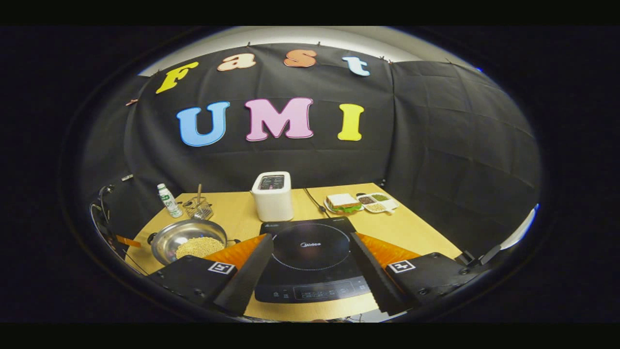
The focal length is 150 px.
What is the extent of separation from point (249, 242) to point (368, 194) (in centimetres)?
66.0

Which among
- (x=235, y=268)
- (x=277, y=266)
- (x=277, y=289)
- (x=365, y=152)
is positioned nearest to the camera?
(x=235, y=268)

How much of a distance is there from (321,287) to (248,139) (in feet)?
2.69

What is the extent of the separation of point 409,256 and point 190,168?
1.07 meters

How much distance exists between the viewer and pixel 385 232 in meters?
0.42

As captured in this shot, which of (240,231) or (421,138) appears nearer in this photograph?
(240,231)

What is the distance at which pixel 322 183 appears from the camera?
0.96 m

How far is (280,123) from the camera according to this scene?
0.73m

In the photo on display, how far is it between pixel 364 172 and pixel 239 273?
1051mm

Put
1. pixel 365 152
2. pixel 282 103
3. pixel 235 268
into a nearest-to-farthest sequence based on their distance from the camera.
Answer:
pixel 235 268
pixel 282 103
pixel 365 152

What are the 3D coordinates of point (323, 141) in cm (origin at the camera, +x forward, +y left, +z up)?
(83.4, -7.9, 30.2)

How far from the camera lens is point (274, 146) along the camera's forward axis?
78.3cm

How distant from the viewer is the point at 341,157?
91.2 cm

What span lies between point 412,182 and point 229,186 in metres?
1.24

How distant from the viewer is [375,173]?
1039mm

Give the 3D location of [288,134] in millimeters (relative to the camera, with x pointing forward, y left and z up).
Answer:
(772, 121, 325)

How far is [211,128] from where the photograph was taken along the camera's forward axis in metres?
0.63

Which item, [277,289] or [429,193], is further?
[429,193]

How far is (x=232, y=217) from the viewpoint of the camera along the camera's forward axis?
0.55 metres

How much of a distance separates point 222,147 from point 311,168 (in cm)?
56.4

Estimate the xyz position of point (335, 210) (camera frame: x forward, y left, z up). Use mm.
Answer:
(534, -92, -100)

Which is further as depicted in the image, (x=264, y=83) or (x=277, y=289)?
(x=264, y=83)

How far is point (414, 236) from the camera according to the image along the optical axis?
0.37 meters
